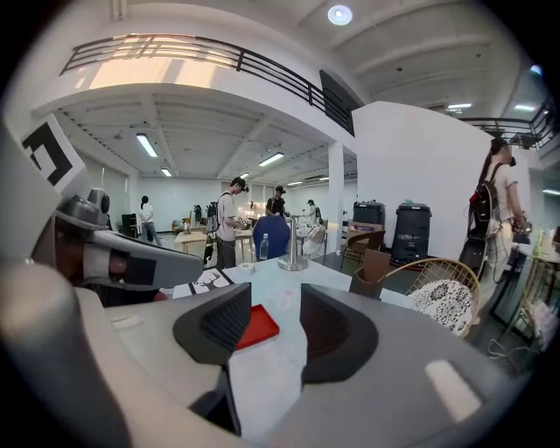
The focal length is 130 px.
- What's the distance to the tray near (x=257, y=325) from the camera position in meters?
- The range from the camera to the tray near (x=257, y=325) is 0.27m.
- Work out how far pixel (x=284, y=231) is from the camera's viewpoint. Use meters.
- From where the picture was taken, pixel (x=284, y=231) is about 1.44m away.
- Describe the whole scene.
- A dark two-fingered gripper reaches over a table that holds a red tray, a clear bottle and some papers with black-and-white markings. Behind it is a large white room with a railed upper level, where several people are standing. Dark cases stand against a white wall, and there are woven chairs on the right.
- In this photo, does pixel (x=361, y=157) lie less than 2m from the point the shot was taken from? Yes or no?
- No.
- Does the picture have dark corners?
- Yes, the corners are black, as is common with a very wide fisheye lens.
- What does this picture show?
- It shows a wide fisheye view from a gripper over a cluttered table in a large, bright indoor workspace with several people in it.
- What's the 3D distance the tray near (x=257, y=325) to pixel (x=308, y=158) in meters?
- The 3D distance between the tray near (x=257, y=325) and pixel (x=308, y=158) comes to 4.02m.
